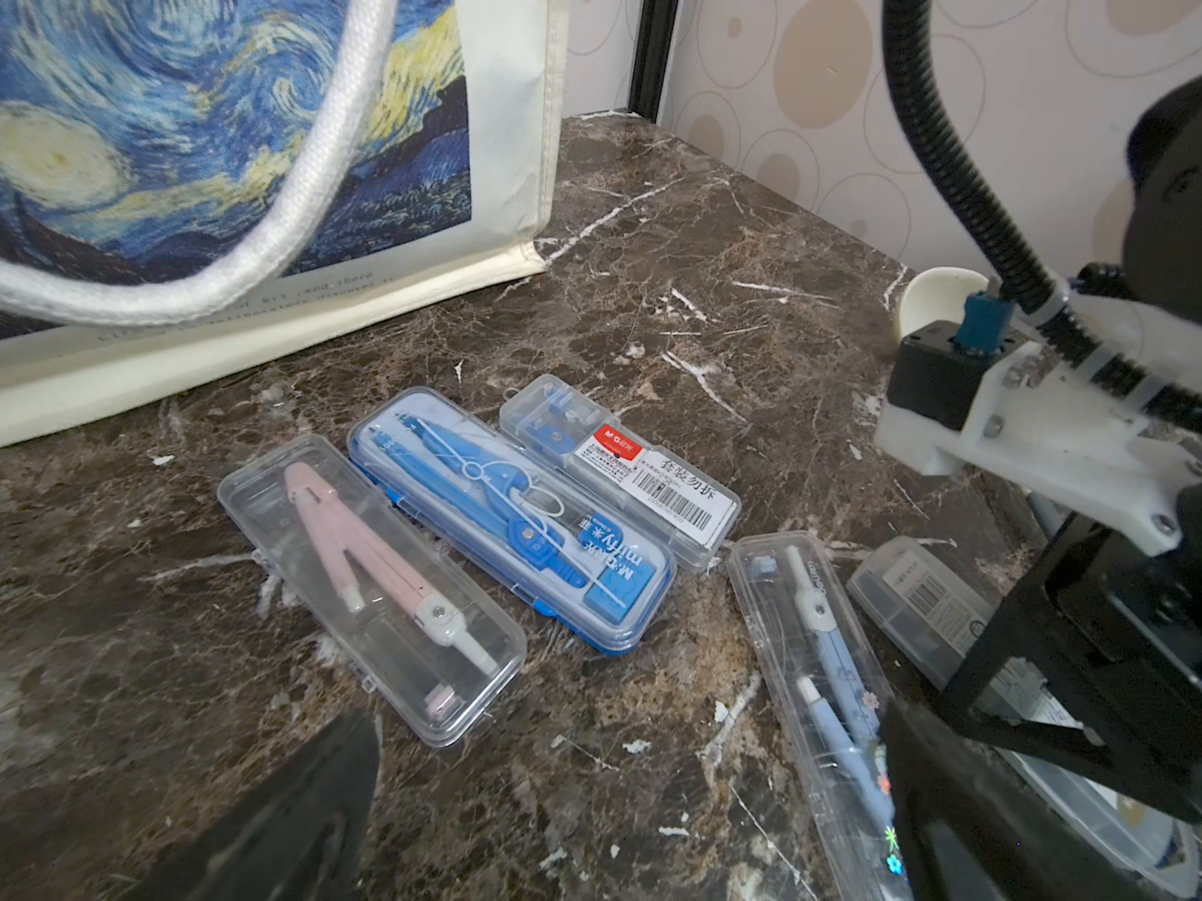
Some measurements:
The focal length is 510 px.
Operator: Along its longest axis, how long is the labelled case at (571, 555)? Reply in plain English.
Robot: At full length, the labelled case at (571, 555) measures close to 0.156 metres.
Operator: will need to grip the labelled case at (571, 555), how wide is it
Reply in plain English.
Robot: Edge to edge, the labelled case at (571, 555) spans 0.051 metres.
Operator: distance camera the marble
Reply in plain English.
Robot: The marble lies at roughly 0.170 metres from the camera.
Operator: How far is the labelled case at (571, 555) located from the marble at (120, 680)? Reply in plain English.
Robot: distance from the labelled case at (571, 555) to the marble at (120, 680) is roughly 0.157 metres
